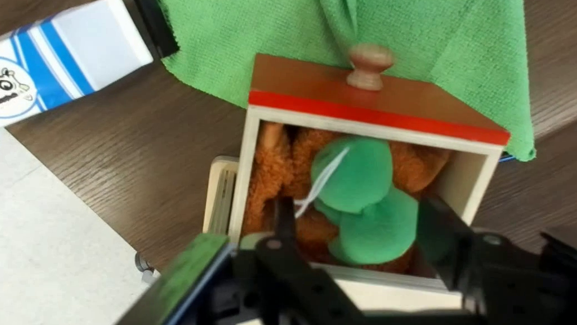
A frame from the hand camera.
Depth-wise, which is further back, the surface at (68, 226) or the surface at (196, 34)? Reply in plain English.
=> The farther one is the surface at (68, 226).
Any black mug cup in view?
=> No.
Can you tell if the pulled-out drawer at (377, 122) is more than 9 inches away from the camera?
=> No.
